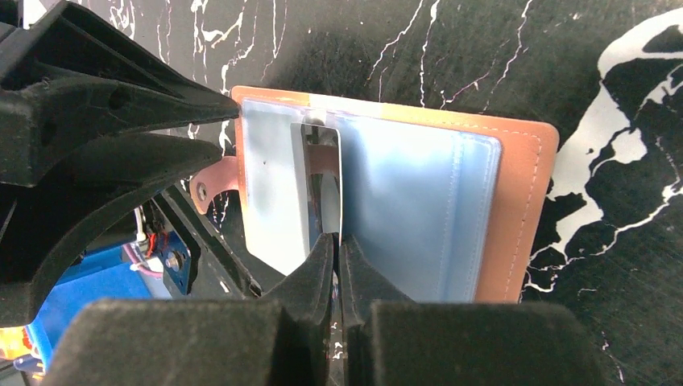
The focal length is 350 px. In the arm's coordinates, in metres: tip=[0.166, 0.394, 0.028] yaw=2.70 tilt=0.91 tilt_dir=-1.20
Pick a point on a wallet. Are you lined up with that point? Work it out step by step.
Wallet: pixel (447, 170)
Going straight down, the gripper lands at: (360, 230)
Error right in the picture: about 0.042 m
Error up in the picture: about 0.035 m
Picture right, in the arm's axes = (cos(yaw), sin(yaw)) = (cos(2.70), sin(2.70)) = (-0.904, 0.427)
Picture up, in the arm's axes = (-sin(yaw), cos(yaw)) = (-0.427, -0.904)
Move = error right * picture right + error up * picture up = 0.042 * (-0.904, 0.427) + 0.035 * (-0.427, -0.904) = (-0.053, -0.014) m
Goal = tip + move = (0.166, 0.394) + (-0.053, -0.014) = (0.113, 0.380) m
Length of the move = sqrt((-0.053)^2 + (-0.014)^2) = 0.055 m
Lined up (within 0.02 m)? 0.055 >= 0.02, so no
